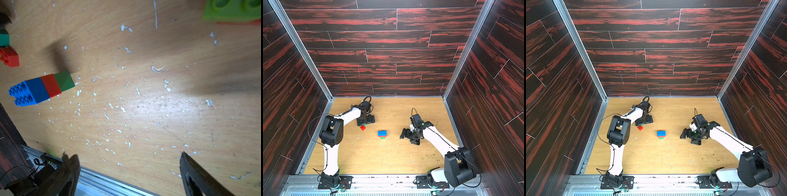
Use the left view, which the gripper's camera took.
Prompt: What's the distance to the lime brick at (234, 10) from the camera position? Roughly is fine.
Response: roughly 7 centimetres

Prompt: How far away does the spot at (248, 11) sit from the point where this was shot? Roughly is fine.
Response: roughly 7 centimetres

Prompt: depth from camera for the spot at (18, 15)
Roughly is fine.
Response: roughly 21 centimetres

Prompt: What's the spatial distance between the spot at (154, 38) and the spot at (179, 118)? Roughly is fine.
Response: roughly 10 centimetres

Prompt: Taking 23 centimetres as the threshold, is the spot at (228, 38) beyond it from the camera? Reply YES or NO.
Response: NO

